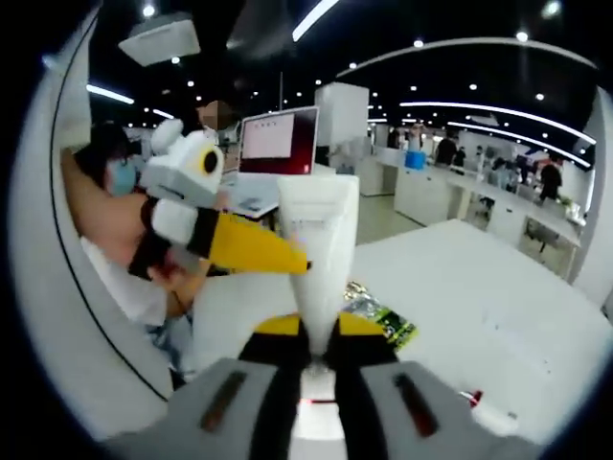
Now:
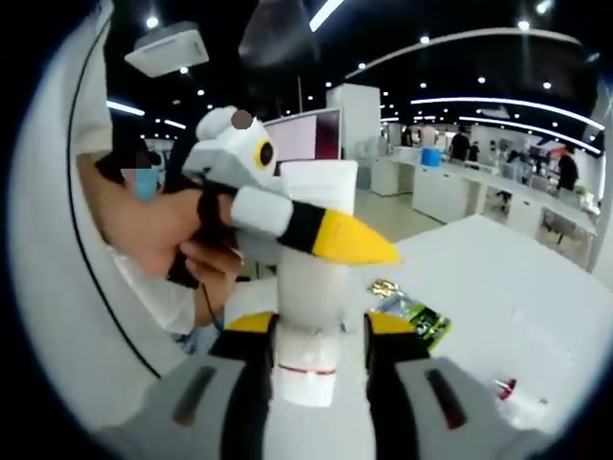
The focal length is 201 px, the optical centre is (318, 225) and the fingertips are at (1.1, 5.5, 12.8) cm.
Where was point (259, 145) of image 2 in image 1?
[202, 155]
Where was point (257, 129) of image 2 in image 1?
[201, 141]
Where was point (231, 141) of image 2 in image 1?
[176, 153]
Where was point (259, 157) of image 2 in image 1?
[203, 166]
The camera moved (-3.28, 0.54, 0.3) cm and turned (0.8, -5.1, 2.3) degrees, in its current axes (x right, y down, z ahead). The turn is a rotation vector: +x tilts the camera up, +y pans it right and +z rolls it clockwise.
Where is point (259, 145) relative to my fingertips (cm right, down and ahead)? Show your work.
In image 1: (202, 155)
Lens distortion: too large to triangulate
Depth by eye ≈ 15.9 cm
Right of the camera ≈ -5.2 cm
Down from the camera ≈ -7.0 cm
Offset = (right, down, depth) − fingertips = (-5.2, -7.0, 15.9) − (1.1, 5.5, 12.8) = (-6.3, -12.5, 3.1) cm
Is that point where the fingertips would close? no
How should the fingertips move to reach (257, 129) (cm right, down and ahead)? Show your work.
In image 1: (201, 141)
Lens distortion: too large to triangulate
Depth by eye ≈ 15.6 cm
Right of the camera ≈ -5.4 cm
Down from the camera ≈ -8.4 cm
Offset = (right, down, depth) − fingertips = (-5.4, -8.4, 15.6) − (1.1, 5.5, 12.8) = (-6.5, -13.9, 2.8) cm
Is that point where the fingertips would close? no
